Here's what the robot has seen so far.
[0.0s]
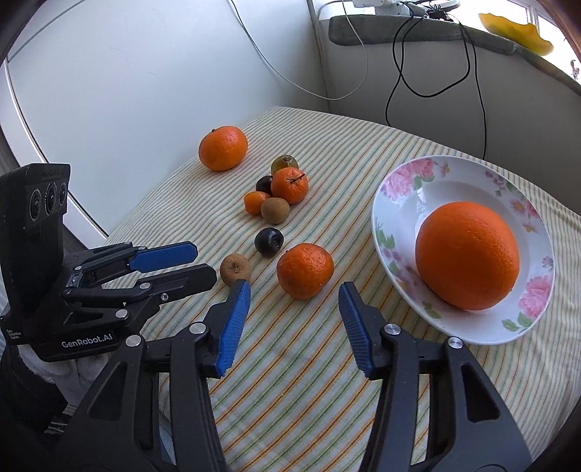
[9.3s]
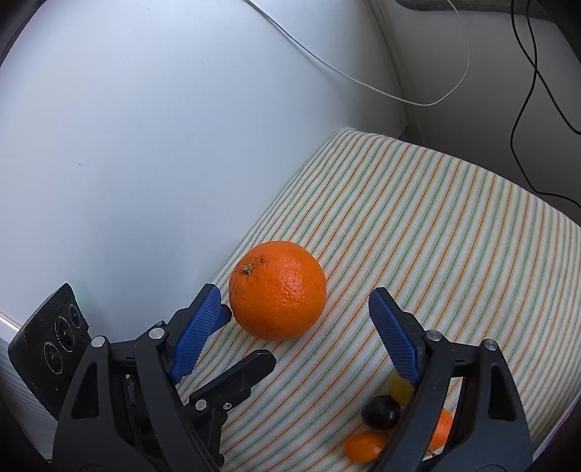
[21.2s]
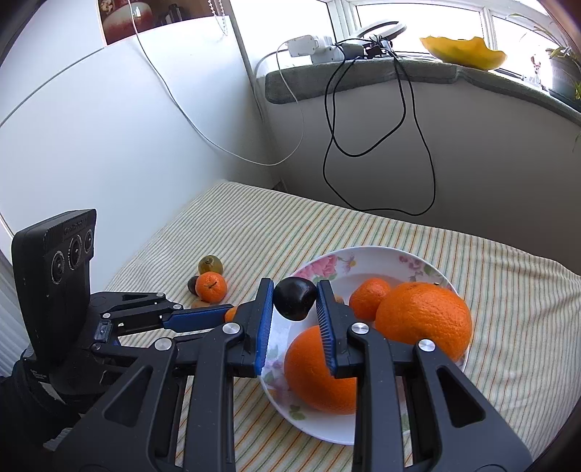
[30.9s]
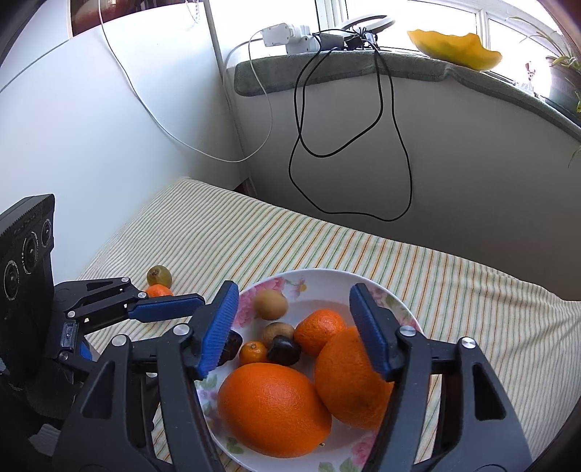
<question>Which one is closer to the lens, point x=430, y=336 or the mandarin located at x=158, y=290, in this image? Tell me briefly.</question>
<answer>Point x=430, y=336 is closer to the camera.</answer>
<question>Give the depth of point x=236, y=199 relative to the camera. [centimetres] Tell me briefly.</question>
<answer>About 33.8 centimeters.</answer>
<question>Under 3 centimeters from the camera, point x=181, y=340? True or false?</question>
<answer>False.</answer>
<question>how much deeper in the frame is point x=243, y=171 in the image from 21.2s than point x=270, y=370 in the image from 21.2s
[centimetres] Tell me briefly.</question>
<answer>Point x=243, y=171 in the image from 21.2s is farther by 39.9 centimeters.</answer>
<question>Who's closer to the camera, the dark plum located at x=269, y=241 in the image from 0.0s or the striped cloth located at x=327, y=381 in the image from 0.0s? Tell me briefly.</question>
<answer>I'd say the striped cloth.</answer>
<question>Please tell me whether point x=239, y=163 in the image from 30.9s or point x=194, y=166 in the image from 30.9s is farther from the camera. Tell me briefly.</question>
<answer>My answer is point x=239, y=163 in the image from 30.9s.</answer>
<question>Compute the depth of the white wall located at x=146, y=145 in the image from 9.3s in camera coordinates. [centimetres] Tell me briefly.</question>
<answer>14.3 centimeters from the camera.</answer>
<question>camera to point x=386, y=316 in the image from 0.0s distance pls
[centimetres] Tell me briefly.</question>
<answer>It's about 13.4 centimeters away.</answer>
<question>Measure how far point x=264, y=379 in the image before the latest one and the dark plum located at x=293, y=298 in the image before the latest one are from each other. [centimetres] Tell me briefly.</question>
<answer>I'd say 9.1 centimeters.</answer>
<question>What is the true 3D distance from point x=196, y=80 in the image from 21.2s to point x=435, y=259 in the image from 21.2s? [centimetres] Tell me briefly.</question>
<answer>About 52.7 centimeters.</answer>
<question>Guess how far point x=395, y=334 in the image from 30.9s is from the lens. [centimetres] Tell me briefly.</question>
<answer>7.1 centimeters.</answer>
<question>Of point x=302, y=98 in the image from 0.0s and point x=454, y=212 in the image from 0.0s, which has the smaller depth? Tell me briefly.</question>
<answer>Should be point x=454, y=212 in the image from 0.0s.</answer>
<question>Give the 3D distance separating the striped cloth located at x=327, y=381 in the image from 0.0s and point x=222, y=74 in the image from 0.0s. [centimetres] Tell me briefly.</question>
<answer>About 45.8 centimeters.</answer>
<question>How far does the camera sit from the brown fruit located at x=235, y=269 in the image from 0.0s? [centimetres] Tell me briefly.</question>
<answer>I'd estimate 16.3 centimeters.</answer>
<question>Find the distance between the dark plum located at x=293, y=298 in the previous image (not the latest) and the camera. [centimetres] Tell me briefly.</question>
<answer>Maybe 10.9 centimeters.</answer>
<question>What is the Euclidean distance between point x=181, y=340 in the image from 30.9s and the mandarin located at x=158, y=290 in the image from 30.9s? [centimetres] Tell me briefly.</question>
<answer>Estimated: 17.2 centimeters.</answer>
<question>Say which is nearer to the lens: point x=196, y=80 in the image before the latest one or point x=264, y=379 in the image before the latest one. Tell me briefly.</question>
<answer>It looks like point x=264, y=379 in the image before the latest one is nearer.</answer>
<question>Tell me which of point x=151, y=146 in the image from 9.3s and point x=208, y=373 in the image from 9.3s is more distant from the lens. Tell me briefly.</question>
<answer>My answer is point x=208, y=373 in the image from 9.3s.</answer>
